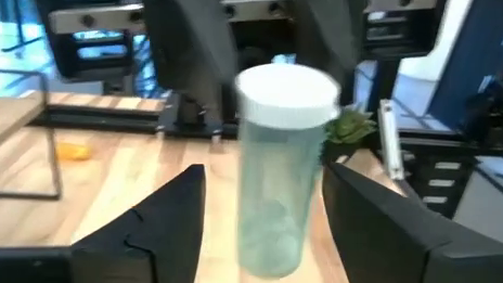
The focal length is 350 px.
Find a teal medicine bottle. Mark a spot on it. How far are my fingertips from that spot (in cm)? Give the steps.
Where the fingertips would meet: at (263, 179), depth ≈ 11.0 cm
Teal medicine bottle: at (280, 191), depth ≈ 9.1 cm
Forward = object depth − fingertip depth = 9.1 − 11.0 = -1.9 cm
Right of the fingertips ≈ 0.3 cm
Down from the fingertips ≈ 0.0 cm
Total distance = √(forward² + right² + down²) = √((-1.9)² + 0.3² + 0.0²) = 1.9 cm
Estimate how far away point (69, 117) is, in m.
0.701
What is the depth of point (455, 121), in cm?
300.3
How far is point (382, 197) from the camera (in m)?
0.079
